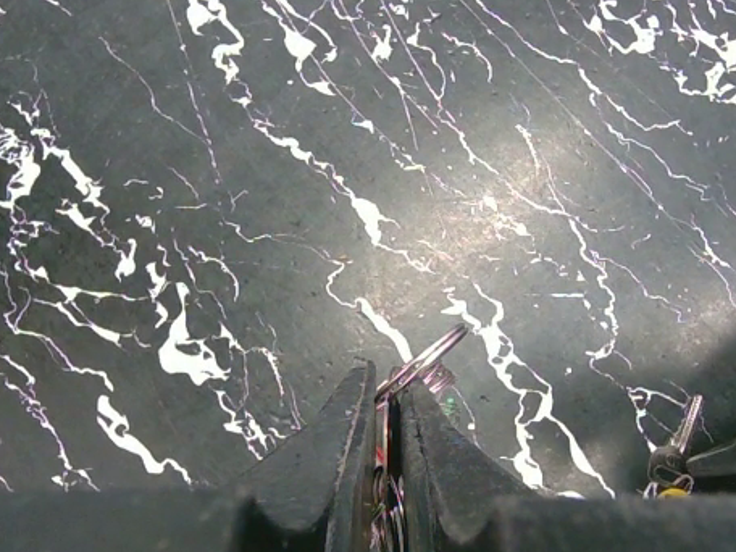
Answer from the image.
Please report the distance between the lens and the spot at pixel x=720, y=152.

354 mm

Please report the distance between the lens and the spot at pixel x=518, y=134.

360 mm

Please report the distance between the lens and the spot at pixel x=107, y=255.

357 mm

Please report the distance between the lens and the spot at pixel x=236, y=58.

373 mm

